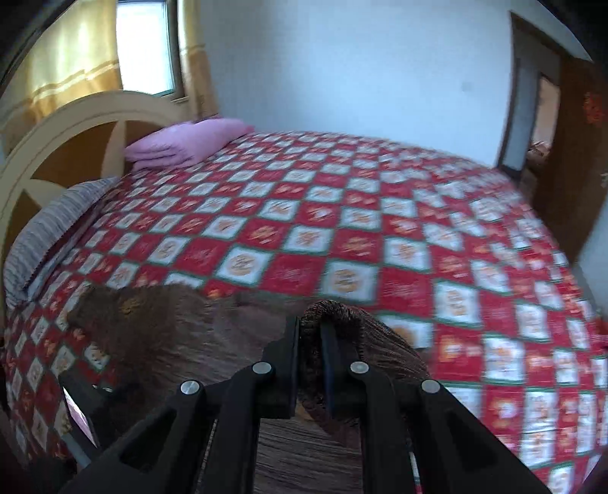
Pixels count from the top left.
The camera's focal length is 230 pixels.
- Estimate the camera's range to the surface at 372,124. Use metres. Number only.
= 1.629
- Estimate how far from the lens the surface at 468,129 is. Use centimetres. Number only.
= 138.9
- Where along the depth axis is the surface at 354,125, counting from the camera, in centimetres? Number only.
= 167.8
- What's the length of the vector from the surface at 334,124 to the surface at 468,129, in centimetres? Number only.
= 118.7
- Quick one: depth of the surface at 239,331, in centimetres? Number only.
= 33.1
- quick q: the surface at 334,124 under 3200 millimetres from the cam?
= Yes.
